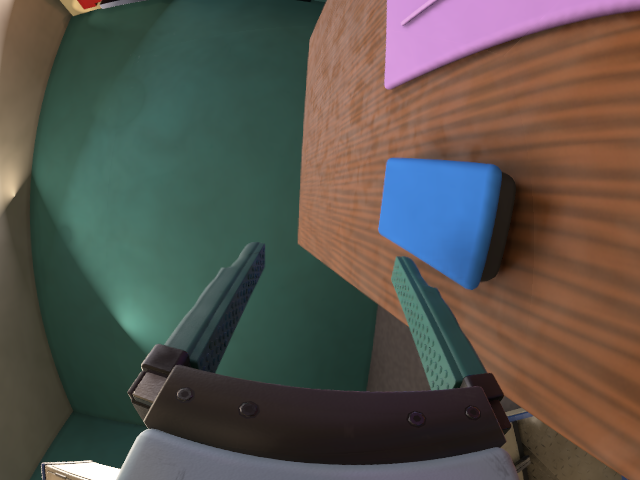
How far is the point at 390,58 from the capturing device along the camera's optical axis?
26.3 centimetres

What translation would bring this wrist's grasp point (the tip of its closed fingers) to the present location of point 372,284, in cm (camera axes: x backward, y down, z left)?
(-17.9, 4.4, -6.2)

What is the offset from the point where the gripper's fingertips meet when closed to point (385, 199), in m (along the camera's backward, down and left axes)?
(-0.079, -0.051, -0.055)

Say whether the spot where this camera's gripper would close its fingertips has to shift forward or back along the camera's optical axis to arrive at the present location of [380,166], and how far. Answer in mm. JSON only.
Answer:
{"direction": "forward", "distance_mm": 160}

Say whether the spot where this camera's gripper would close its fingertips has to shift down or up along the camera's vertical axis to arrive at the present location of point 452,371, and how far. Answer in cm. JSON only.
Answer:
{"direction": "down", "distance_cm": 3.0}

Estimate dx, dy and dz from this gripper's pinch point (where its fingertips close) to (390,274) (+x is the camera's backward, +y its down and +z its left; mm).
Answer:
(-134, 26, -74)

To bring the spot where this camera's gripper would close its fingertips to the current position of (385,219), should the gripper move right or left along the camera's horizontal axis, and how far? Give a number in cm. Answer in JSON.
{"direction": "right", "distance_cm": 5.4}

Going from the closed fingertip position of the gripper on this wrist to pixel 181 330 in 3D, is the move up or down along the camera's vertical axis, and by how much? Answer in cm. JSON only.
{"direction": "down", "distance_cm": 1.8}

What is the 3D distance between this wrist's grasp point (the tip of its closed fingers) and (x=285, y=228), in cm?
152.5

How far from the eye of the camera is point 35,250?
1210mm

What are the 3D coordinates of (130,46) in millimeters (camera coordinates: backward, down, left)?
(-1231, -1350, 1322)

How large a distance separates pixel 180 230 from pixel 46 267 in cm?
118.3

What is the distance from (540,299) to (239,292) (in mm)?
163

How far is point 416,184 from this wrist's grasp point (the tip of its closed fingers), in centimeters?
9.3

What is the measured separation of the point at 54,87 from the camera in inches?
42.93

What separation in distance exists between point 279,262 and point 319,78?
3.997ft

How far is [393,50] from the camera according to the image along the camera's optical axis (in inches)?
10.01

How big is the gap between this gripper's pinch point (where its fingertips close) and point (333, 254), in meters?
0.345

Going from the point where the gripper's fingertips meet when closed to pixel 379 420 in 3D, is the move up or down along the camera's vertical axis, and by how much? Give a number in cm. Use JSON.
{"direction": "down", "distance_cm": 2.5}

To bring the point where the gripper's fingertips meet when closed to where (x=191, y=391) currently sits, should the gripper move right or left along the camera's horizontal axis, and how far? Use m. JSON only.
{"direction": "left", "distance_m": 0.035}
